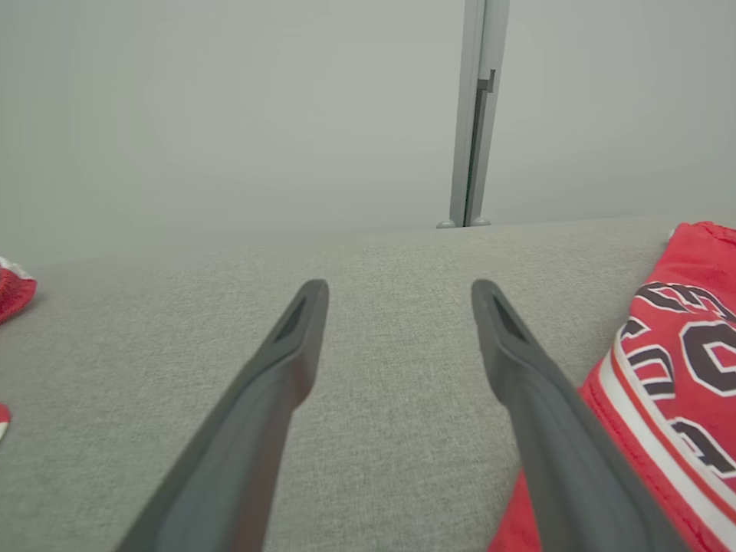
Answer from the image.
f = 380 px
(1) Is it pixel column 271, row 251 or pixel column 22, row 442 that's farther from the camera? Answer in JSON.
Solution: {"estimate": "pixel column 271, row 251"}
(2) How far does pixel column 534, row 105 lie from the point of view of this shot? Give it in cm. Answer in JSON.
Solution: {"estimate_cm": 59.7}
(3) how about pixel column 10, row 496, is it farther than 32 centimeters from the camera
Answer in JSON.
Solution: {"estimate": false}
